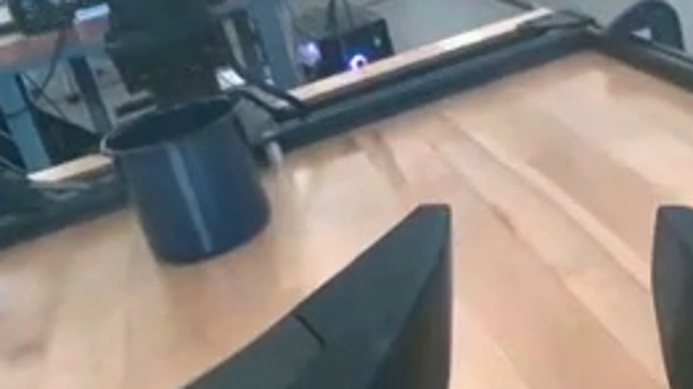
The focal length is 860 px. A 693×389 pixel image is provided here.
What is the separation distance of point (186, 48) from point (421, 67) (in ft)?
0.757

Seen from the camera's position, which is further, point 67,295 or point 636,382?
point 67,295

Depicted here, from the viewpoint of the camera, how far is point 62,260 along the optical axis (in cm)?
69.6

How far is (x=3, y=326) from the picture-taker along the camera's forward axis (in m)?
0.618

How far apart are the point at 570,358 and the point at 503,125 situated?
1.033 ft

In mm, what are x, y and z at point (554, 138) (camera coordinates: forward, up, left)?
(635, 42, -156)

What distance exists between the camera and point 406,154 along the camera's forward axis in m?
0.693

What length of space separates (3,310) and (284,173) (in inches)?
8.82

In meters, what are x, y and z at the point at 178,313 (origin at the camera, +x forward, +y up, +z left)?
(0.561, -0.071, 0.100)

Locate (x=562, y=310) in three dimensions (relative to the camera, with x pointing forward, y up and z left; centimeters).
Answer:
(43.6, -5.9, -11.0)

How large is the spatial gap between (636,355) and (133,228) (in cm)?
44.6

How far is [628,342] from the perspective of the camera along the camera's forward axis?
0.398 meters

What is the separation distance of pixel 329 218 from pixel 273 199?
0.076m

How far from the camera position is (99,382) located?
1.685 ft

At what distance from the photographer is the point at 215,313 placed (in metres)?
0.546

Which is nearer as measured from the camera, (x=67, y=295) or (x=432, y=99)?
(x=67, y=295)

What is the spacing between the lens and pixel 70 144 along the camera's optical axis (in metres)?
2.193

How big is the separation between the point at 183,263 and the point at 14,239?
8.02 inches

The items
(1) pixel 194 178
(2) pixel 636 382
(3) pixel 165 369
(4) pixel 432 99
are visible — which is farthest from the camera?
(4) pixel 432 99

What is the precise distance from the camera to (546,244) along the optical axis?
0.501m

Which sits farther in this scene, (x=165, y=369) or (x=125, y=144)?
(x=125, y=144)

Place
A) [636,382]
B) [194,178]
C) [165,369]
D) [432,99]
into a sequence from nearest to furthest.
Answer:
[636,382] → [165,369] → [194,178] → [432,99]

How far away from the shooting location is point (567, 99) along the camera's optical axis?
70.0 cm
